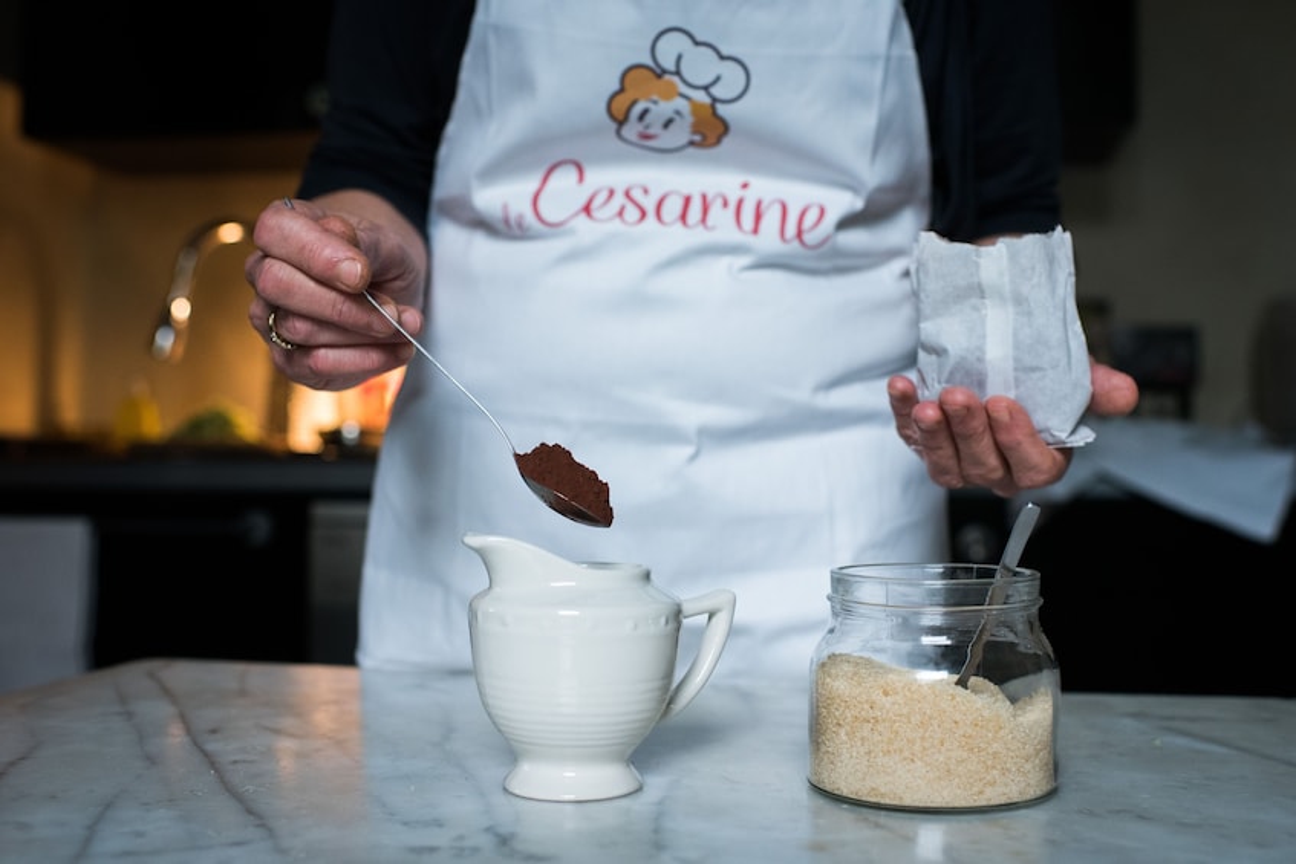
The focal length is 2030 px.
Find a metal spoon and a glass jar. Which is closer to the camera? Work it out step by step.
Metal spoon: pixel (533, 483), depth ≈ 94.1 cm
Glass jar: pixel (923, 696), depth ≈ 83.8 cm
Compare the depths: 83.8 < 94.1
Closer: glass jar
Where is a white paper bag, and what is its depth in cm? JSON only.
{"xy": [1006, 328], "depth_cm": 94.3}
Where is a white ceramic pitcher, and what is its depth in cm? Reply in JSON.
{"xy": [580, 665], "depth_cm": 82.8}
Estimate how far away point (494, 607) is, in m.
0.84
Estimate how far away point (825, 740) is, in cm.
85.2
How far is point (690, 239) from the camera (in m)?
1.18
